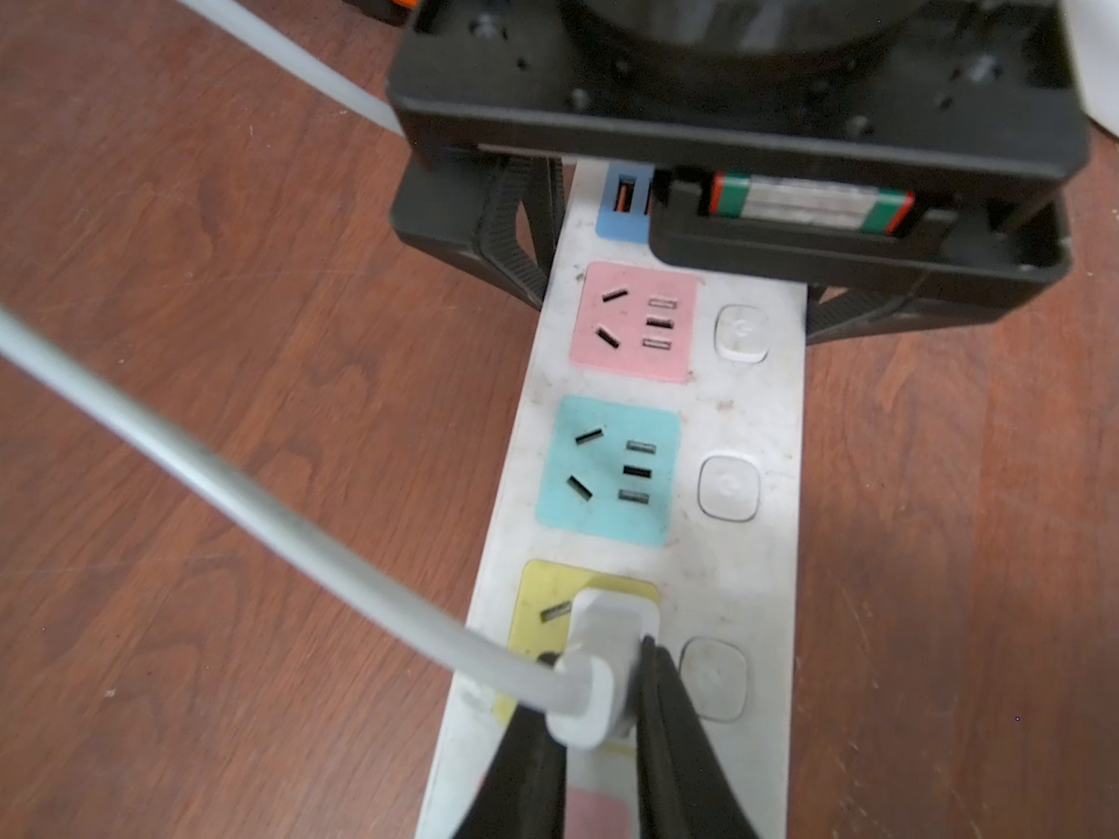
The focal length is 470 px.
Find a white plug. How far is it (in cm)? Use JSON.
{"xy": [611, 662], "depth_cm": 7.5}
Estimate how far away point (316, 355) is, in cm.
16.6
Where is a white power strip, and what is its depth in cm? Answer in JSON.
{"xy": [719, 572], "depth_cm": 11.1}
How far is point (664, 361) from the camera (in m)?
0.127
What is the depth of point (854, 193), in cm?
7.2
